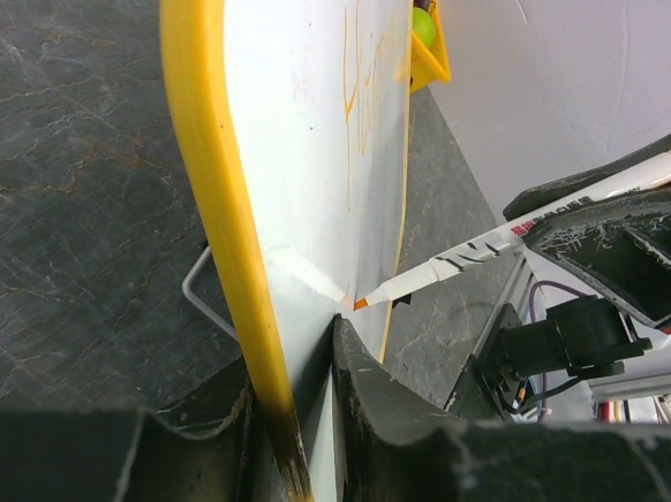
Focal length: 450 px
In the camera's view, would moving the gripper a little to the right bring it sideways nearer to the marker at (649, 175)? Yes
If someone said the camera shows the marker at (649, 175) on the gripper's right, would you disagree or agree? Agree
